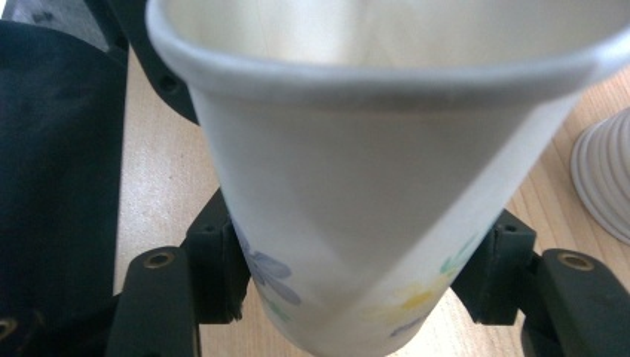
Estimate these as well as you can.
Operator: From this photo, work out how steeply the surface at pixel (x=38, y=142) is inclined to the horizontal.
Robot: around 14°
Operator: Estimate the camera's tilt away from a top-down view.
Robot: around 19°
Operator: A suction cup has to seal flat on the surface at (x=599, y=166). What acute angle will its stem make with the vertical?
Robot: around 88°
